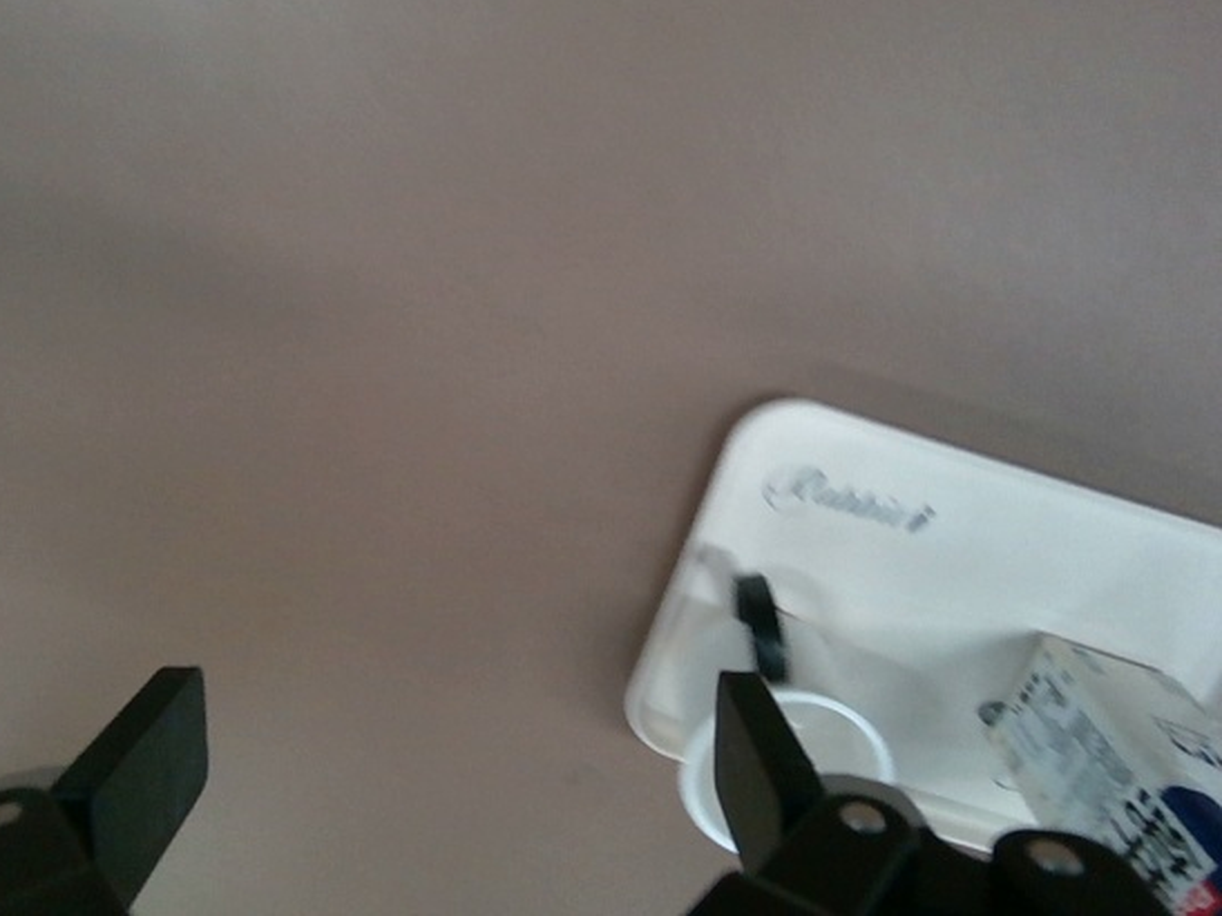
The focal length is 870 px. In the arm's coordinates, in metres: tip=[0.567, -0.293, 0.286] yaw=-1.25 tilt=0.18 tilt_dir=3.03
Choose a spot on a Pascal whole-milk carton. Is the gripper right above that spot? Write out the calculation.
Pascal whole-milk carton: at (1111, 749)
Where the gripper would land: (536, 369)
Error right in the image ≈ 0.265 m
Error up in the image ≈ -0.162 m
Image right, in the arm's axes = (cos(yaw), sin(yaw)) = (cos(-1.25), sin(-1.25)) = (0.315, -0.949)
Image up, in the arm's axes = (-sin(yaw), cos(yaw)) = (0.949, 0.315)
Move = error right × image right + error up × image up = 0.265 × (0.315, -0.949) + (-0.162) × (0.949, 0.315) = (-0.070, -0.303) m
Target = tip + move = (0.567, -0.293) + (-0.070, -0.303) = (0.497, -0.596) m
Length of the move = √((-0.070)² + (-0.303)²) = 0.311 m
Lined up (within 0.02 m)? 0.311 ≥ 0.02, so no
